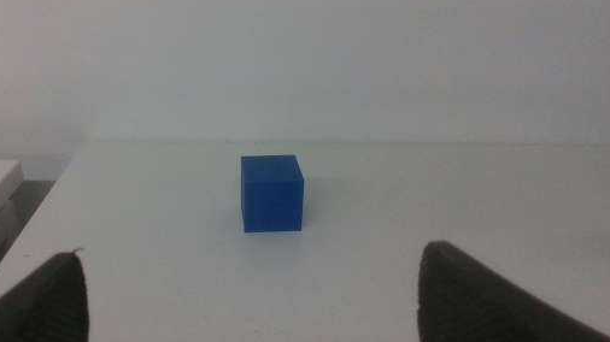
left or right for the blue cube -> right
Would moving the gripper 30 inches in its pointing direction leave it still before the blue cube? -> no
